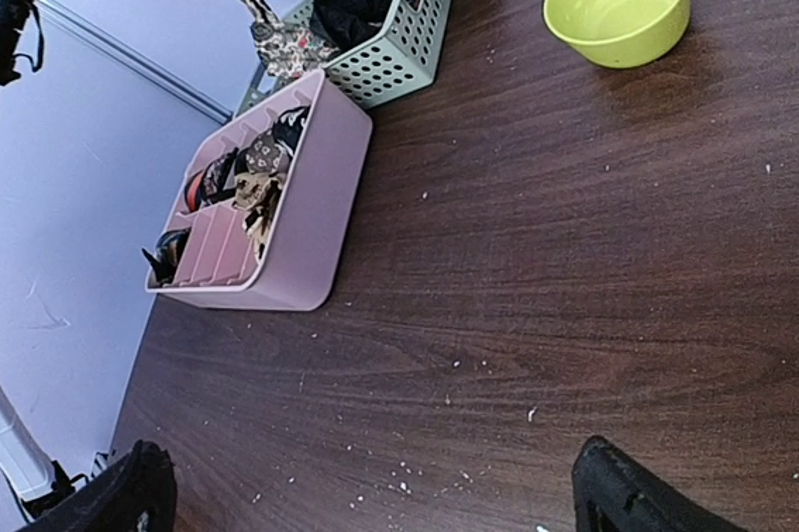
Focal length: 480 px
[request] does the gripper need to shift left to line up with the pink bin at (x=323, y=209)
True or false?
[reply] True
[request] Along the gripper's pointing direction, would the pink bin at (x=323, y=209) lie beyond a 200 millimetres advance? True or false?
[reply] True
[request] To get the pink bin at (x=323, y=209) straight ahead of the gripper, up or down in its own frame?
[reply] Down
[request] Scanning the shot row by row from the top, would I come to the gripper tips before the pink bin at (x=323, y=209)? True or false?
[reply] False
